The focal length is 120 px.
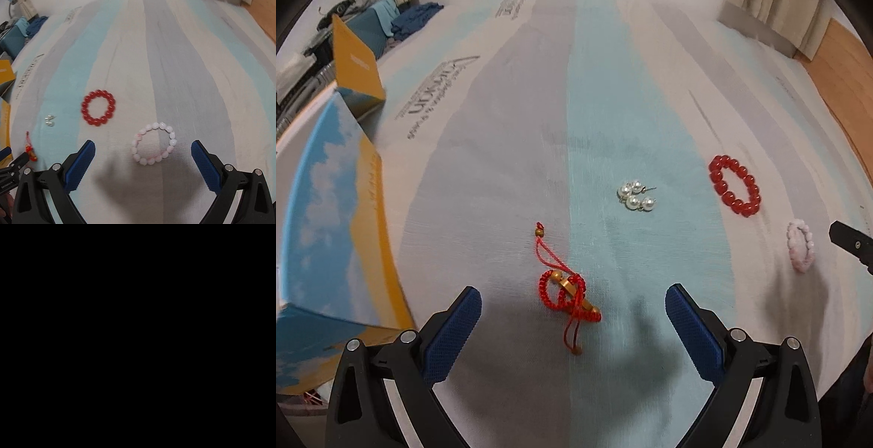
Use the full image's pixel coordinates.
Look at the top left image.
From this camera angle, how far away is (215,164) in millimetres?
69

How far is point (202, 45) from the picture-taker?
1.000 ft

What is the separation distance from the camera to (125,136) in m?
0.202

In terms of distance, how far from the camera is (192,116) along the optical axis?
0.206 meters

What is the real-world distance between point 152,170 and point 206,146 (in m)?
0.103

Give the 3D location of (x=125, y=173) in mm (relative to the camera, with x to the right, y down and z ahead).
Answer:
(-21, 99, 176)

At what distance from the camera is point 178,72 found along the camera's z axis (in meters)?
0.255

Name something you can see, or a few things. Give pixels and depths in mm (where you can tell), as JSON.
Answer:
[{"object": "wooden floor", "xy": [275, 20]}, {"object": "pearl earrings", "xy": [49, 120], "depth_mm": 227}, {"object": "pink bead bracelet", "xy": [154, 143]}, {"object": "red bead bracelet", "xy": [99, 108]}, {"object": "red cord bracelet", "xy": [31, 149]}]

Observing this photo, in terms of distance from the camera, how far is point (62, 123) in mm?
224

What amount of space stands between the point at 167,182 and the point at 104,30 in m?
0.524

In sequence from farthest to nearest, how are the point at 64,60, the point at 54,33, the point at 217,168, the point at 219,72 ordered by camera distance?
the point at 54,33 → the point at 64,60 → the point at 219,72 → the point at 217,168

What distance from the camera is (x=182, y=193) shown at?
0.154 meters

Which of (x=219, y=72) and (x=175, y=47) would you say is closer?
(x=219, y=72)

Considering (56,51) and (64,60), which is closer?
(64,60)

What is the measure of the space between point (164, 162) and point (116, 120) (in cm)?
11.0

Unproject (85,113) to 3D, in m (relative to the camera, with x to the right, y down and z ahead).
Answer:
(-0.103, 0.003, 0.223)

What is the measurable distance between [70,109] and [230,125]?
1.103 feet

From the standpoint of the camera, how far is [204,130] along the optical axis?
19.3 cm
